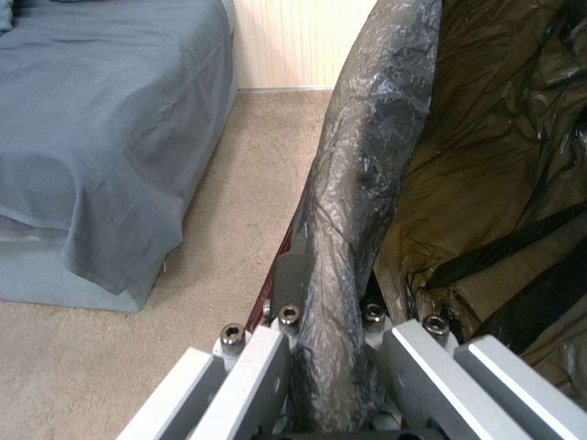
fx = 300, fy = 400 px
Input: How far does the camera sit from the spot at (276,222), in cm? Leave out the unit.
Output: 72.5
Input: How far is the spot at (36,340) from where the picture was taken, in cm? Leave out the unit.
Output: 58.8
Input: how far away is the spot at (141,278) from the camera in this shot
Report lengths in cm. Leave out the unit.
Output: 59.0
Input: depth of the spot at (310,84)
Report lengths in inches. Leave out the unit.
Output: 43.1
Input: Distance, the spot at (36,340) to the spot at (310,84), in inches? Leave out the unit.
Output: 37.4
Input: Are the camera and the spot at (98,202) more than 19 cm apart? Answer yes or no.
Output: yes
